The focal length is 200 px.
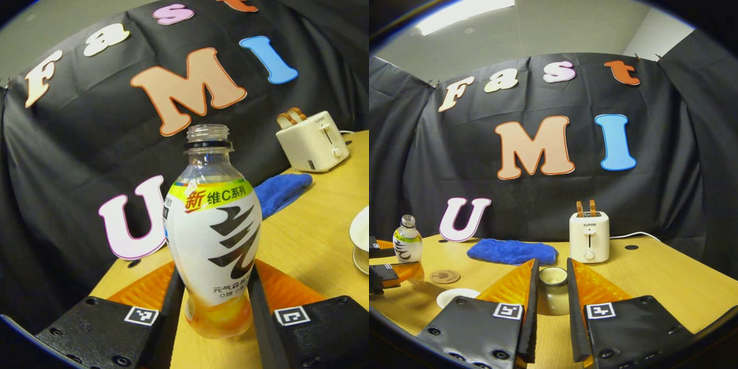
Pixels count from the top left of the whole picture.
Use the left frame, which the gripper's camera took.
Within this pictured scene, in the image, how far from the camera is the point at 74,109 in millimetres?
688

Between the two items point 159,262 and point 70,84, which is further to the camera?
point 70,84

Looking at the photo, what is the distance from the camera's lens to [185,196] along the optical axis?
100 mm

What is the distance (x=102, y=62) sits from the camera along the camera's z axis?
685 mm

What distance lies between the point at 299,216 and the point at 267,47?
0.883 m

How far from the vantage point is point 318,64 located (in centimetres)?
61.1

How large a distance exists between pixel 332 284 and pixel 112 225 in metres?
0.661

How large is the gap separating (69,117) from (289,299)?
921mm

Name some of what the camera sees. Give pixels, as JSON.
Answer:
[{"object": "uncapped water bottle", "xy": [213, 230]}]

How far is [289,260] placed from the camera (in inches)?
7.90

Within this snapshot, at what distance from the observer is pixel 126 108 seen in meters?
0.688

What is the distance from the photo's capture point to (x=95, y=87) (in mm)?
684

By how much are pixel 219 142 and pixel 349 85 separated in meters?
1.116

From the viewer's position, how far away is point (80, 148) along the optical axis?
2.275 feet

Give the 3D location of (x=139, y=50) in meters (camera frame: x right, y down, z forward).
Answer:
(-0.249, -0.703, 0.686)

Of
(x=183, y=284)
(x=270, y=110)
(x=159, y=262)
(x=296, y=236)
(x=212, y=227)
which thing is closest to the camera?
(x=212, y=227)

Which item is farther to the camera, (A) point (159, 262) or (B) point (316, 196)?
(A) point (159, 262)

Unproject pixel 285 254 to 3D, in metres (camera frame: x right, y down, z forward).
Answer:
(0.133, 0.111, 0.221)
